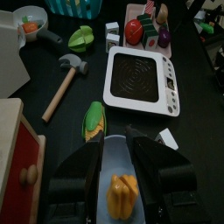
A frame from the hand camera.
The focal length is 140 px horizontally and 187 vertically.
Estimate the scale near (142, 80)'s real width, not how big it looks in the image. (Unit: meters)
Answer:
Something like 0.158 m.
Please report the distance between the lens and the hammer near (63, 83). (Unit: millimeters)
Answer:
Approximately 324 mm.
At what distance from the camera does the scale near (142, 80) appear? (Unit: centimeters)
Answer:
It's 31.2 cm away.
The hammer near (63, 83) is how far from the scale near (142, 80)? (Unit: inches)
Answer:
About 7.2 in apart.
